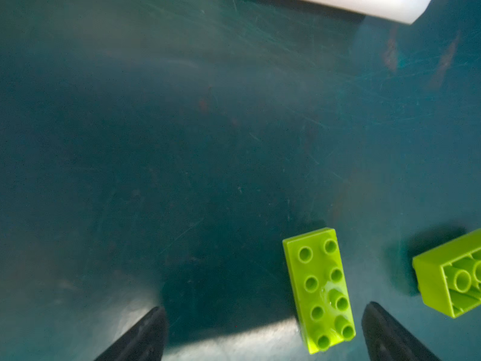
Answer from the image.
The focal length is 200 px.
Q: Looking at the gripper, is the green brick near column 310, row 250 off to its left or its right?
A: Compared with the jaws, the green brick near column 310, row 250 is off to the right.
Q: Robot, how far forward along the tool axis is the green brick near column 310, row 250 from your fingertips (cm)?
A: Ignoring sideways offset, the green brick near column 310, row 250 is ahead of the fingertips along the tool axis by 2.7 cm.
